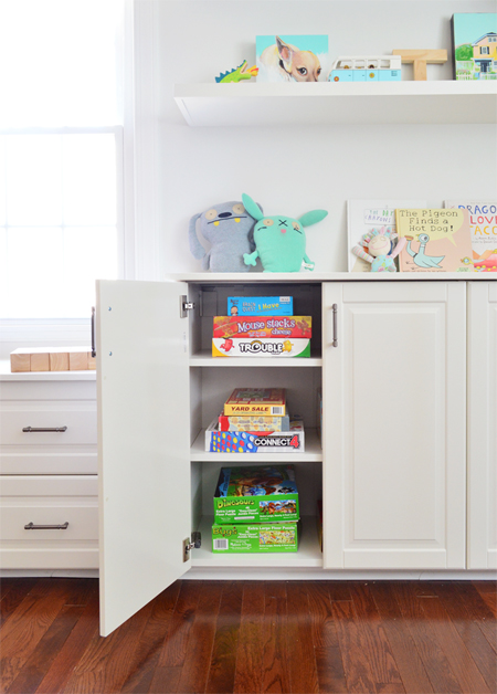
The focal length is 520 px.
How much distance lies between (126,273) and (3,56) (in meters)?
1.01

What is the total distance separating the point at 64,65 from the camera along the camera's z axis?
2.09 meters

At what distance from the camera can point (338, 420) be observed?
160cm

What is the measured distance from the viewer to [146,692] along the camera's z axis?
48.1 inches

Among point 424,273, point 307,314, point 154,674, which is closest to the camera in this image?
point 154,674

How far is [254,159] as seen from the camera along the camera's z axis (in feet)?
6.57

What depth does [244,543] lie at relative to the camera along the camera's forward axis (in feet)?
5.54

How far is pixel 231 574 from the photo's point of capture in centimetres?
174

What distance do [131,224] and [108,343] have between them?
3.17 ft

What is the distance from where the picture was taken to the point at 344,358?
5.20 ft

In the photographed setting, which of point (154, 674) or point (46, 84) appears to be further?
point (46, 84)

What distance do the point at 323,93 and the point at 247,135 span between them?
0.38 meters

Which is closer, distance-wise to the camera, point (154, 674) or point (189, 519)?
point (154, 674)

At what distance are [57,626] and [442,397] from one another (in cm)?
132

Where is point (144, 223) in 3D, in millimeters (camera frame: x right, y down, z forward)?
(-406, -480, 2016)

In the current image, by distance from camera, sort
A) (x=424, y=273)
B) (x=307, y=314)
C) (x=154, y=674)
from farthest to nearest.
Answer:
(x=307, y=314) → (x=424, y=273) → (x=154, y=674)

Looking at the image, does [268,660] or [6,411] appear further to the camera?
[6,411]

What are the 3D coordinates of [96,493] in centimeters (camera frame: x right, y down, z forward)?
(-49, 47, 167)

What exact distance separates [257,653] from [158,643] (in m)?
0.27

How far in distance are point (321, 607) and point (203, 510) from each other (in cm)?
64

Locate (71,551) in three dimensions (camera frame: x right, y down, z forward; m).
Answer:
(-0.58, 0.67, 1.69)

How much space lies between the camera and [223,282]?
1.75 m

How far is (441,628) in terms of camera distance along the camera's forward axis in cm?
146
